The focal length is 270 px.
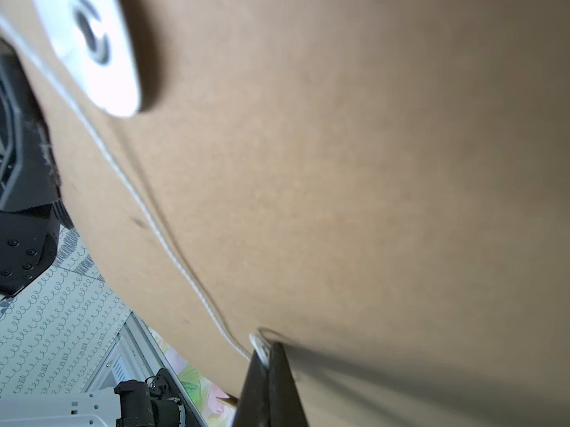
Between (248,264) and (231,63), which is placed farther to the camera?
(248,264)

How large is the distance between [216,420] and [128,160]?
0.555 meters

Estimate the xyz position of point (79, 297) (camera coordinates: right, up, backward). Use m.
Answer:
(-0.484, -0.183, -0.613)

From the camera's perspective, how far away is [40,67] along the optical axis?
0.055m

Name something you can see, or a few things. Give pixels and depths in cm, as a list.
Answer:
- white disc (88, 36): 4.0 cm

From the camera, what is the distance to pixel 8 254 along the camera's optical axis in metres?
0.184

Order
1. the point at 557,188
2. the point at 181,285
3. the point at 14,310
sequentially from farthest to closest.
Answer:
the point at 14,310 > the point at 181,285 > the point at 557,188

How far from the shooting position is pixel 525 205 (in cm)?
3.6

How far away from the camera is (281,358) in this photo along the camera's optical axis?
0.086 metres

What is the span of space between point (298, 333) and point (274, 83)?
0.217ft

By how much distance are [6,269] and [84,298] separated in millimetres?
531

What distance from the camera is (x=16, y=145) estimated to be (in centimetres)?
7.8

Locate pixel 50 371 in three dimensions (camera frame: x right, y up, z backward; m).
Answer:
(-0.553, -0.346, -0.615)

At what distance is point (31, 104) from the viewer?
64 mm

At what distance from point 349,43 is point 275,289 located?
0.053 meters

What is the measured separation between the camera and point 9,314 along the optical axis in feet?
1.718

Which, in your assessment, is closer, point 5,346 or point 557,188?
point 557,188

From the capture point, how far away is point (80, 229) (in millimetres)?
119
